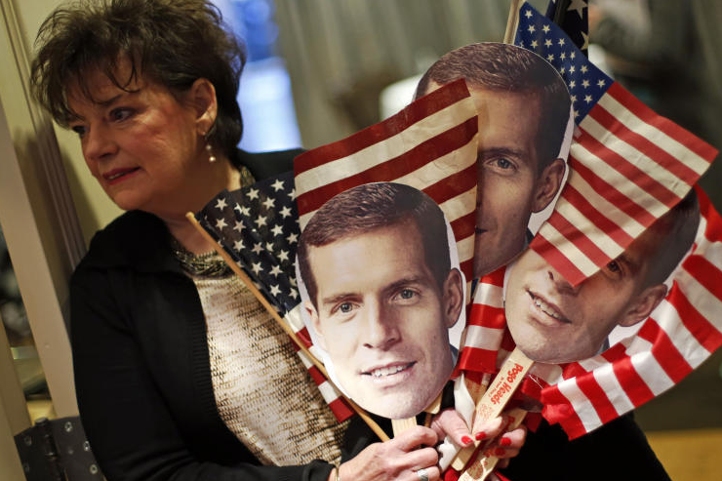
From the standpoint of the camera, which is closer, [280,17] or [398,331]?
[398,331]

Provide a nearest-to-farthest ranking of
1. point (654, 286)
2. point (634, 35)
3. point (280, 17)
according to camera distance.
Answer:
point (654, 286) → point (634, 35) → point (280, 17)

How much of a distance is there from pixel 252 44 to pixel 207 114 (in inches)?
199

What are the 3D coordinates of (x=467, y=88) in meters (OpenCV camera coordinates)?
(0.14, -0.20, 1.00)

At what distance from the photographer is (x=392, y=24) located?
5.91 meters

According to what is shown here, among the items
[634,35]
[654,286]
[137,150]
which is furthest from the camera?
[634,35]

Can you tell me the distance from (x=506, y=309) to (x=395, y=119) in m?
0.30

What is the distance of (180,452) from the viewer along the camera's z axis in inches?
45.5

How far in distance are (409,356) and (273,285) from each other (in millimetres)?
235

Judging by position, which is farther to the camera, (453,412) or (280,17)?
(280,17)

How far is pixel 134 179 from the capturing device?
1.15 m

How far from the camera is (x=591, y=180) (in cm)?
100

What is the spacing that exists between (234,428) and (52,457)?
1.07 ft

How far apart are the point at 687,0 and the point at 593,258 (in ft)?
5.18

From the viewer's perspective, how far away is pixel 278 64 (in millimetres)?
6146

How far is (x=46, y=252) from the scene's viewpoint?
123 centimetres

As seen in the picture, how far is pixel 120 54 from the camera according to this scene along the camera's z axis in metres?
1.16

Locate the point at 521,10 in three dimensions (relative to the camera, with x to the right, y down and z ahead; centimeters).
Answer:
(22, -31, 102)

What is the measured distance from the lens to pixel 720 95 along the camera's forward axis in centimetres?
253

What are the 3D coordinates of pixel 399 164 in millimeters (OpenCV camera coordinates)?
(53, -104, 1029)

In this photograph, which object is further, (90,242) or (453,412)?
(90,242)

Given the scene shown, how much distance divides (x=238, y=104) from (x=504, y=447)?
0.73 meters

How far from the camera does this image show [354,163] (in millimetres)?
1041
